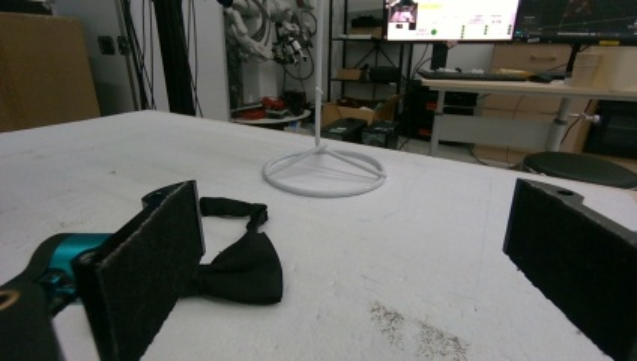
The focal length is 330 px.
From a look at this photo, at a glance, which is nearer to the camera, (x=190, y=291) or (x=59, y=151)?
(x=190, y=291)

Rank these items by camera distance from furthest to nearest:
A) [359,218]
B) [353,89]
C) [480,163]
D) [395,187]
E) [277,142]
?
[353,89] → [480,163] → [277,142] → [395,187] → [359,218]

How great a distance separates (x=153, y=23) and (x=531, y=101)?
7.605 ft

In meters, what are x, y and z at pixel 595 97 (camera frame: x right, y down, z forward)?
(1.021, -0.305, 1.194)

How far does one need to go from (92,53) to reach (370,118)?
1935 millimetres

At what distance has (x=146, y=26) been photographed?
1.511m

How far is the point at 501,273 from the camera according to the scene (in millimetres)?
211

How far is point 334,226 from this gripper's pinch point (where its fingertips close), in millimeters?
154

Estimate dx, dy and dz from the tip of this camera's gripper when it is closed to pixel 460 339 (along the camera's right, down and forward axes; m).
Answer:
(0.063, 0.074, 0.051)

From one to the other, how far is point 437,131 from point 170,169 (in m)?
1.634

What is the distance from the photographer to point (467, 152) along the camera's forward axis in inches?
103.00

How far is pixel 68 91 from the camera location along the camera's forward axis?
172.8cm

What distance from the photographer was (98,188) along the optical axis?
1.055 ft

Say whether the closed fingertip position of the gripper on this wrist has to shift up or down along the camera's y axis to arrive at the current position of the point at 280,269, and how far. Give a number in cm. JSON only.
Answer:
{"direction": "down", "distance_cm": 4.6}

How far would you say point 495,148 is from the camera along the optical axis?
8.103ft

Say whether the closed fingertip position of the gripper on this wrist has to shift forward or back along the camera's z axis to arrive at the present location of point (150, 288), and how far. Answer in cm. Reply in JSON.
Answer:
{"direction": "back", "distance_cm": 4.4}

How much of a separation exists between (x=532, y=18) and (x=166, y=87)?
5.668ft

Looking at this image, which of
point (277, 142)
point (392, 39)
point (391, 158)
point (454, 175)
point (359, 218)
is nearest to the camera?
point (359, 218)

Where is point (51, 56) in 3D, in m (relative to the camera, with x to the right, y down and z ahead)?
(-1.343, -0.621, 1.632)

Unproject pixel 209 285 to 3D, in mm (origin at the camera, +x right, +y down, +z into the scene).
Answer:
(-62, 60, 184)

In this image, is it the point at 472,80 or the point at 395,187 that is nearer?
the point at 395,187

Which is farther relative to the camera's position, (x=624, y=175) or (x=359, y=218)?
(x=624, y=175)

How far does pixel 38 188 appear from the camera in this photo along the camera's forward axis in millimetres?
319

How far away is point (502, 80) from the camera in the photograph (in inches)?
53.82

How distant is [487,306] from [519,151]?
254.7 cm

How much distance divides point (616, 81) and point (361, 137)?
41.37 inches

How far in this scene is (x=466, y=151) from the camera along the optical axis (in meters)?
2.675
